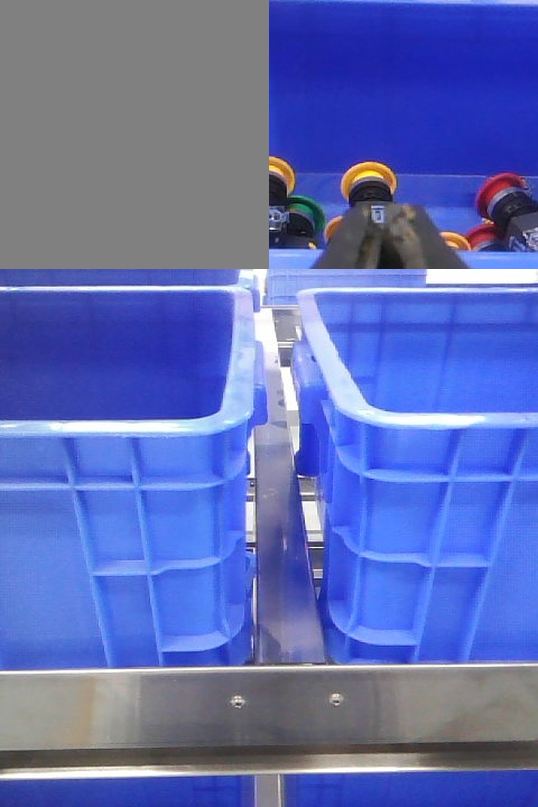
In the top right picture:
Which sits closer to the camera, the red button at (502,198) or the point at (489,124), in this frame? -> The red button at (502,198).
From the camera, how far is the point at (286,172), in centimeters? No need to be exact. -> 41 centimeters.
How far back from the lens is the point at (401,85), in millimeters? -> 479 millimeters.
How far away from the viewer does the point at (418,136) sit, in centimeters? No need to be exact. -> 50 centimeters.
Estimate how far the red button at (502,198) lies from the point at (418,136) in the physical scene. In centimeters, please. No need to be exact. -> 11 centimeters.
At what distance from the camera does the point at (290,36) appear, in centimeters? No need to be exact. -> 45 centimeters.
